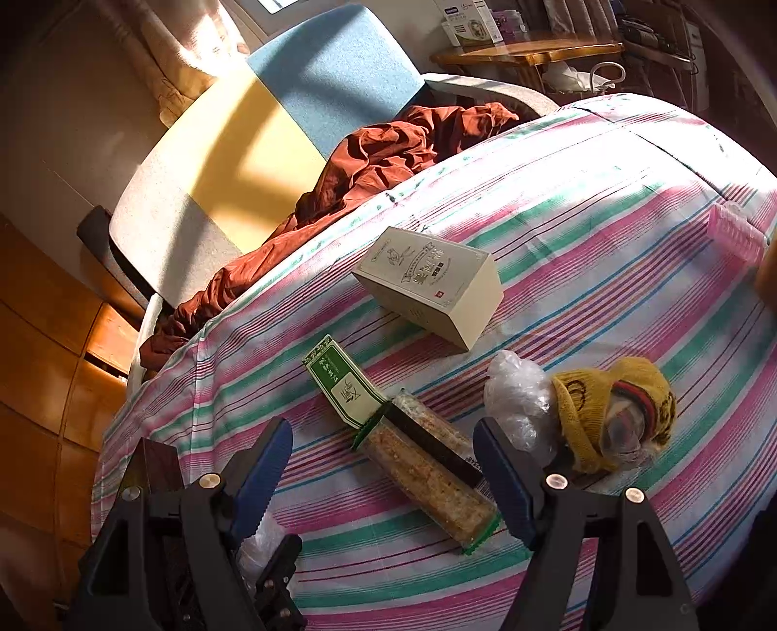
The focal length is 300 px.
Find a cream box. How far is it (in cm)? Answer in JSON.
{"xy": [431, 287], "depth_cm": 18.4}
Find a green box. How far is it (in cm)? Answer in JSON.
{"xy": [345, 383], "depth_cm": 20.4}
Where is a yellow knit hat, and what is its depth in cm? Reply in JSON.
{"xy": [581, 412], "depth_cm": 11.8}
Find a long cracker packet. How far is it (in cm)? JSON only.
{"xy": [431, 480], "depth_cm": 15.7}
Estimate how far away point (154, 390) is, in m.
0.43
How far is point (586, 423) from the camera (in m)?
0.11
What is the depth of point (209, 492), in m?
0.07
